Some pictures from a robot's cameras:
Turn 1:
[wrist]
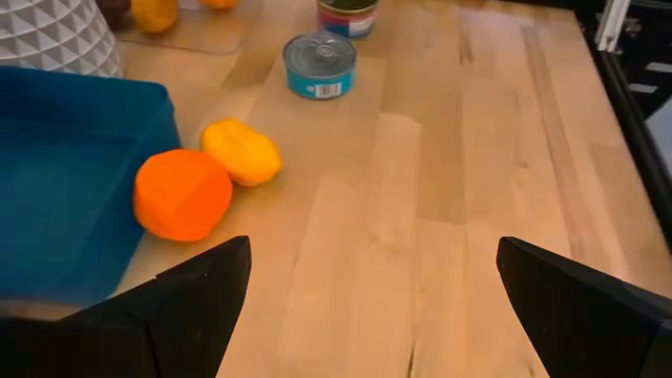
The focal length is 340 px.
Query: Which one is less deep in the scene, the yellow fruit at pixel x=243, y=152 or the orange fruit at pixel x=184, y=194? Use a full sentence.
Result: Depth-wise, of the yellow fruit at pixel x=243, y=152 and the orange fruit at pixel x=184, y=194, the nearer is the orange fruit.
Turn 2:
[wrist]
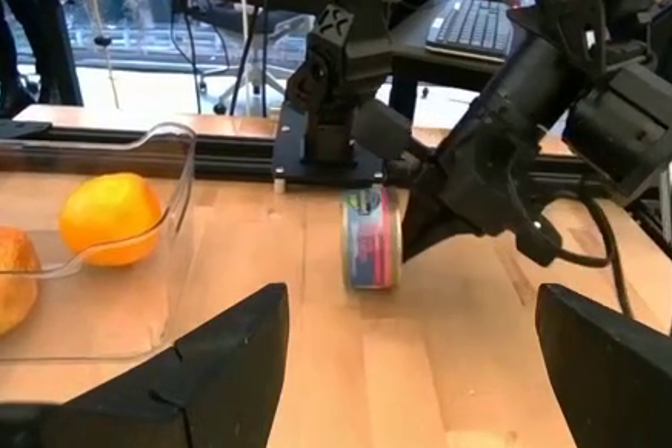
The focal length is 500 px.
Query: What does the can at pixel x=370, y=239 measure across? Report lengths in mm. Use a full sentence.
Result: The width across the can at pixel x=370, y=239 works out to 40 mm.
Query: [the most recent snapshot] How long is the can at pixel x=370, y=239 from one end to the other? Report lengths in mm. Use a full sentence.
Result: Taking its longest dimension, the can at pixel x=370, y=239 measures about 85 mm.
